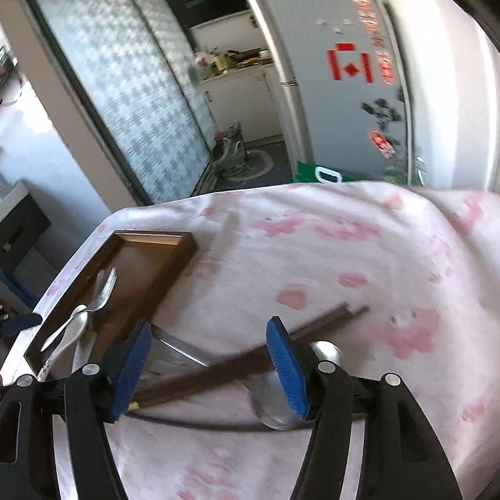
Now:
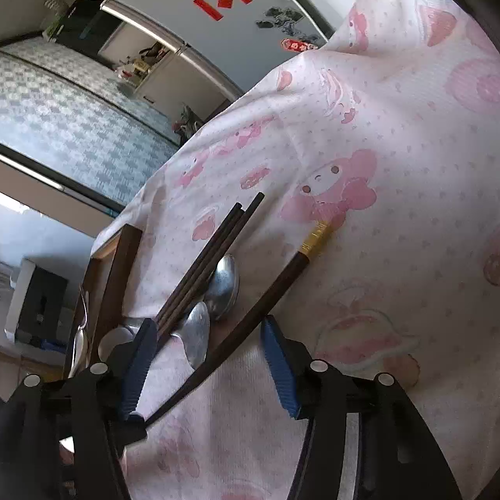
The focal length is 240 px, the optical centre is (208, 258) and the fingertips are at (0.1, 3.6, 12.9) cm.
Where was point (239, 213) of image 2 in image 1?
[344, 311]
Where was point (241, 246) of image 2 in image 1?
[337, 337]
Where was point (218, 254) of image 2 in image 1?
[313, 333]
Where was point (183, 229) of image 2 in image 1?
[266, 282]
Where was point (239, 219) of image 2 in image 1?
[342, 316]
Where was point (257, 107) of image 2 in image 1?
[363, 209]
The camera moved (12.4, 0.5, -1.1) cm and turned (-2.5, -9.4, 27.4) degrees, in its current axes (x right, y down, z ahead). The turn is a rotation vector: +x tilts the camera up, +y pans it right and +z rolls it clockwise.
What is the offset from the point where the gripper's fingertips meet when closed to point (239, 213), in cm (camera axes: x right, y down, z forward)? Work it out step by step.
Same point in image 1: (344, 311)
Lens distortion: too large to triangulate
Depth by eye ≈ 16.1 cm
Right of the camera = (x - centre x) × depth / focal length = (239 - 208) × 16.1 / 240 = 2.1 cm
Down from the camera = (y - centre y) × depth / focal length = (213 - 258) × 16.1 / 240 = -3.0 cm
Offset = (right, down, depth) - fingertips = (2.1, -3.0, 16.1) - (0.1, 3.6, 12.9) = (2.0, -6.6, 3.2) cm
Between the fingers? no
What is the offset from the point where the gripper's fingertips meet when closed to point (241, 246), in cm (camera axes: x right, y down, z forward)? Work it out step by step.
Same point in image 1: (337, 337)
Lens distortion: too large to triangulate
Depth by eye ≈ 16.6 cm
Right of the camera = (x - centre x) × depth / focal length = (241 - 208) × 16.6 / 240 = 2.3 cm
Down from the camera = (y - centre y) × depth / focal length = (246 - 258) × 16.6 / 240 = -0.8 cm
Offset = (right, down, depth) - fingertips = (2.3, -0.8, 16.6) - (0.1, 3.6, 12.9) = (2.2, -4.4, 3.7) cm
Between the fingers? no
